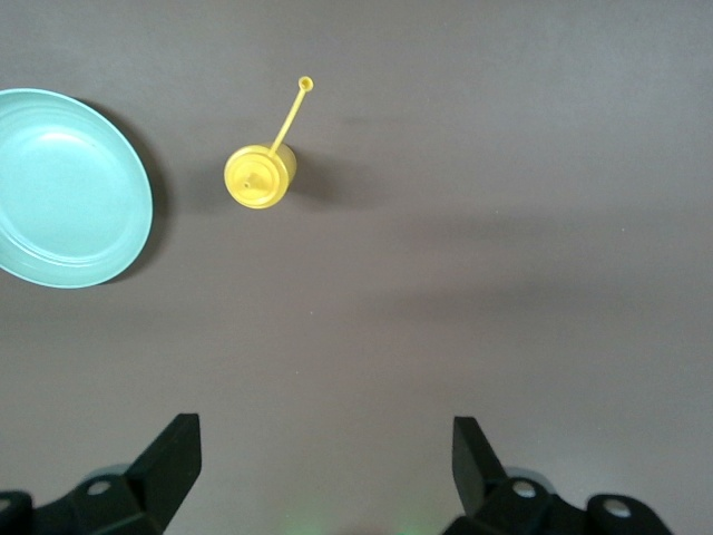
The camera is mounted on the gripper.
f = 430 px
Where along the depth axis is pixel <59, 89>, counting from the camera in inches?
Approximately 16.7 in.
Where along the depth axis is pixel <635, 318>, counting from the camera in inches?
Approximately 20.8 in.
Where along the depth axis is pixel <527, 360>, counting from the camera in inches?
Approximately 21.3 in.
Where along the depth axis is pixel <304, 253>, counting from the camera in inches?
Approximately 19.1 in.
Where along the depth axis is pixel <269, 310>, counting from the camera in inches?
Approximately 19.8 in.
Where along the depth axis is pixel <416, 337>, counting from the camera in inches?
Approximately 20.6 in.
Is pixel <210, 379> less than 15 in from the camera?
no
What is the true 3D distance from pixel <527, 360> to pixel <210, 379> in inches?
Around 15.6 in.
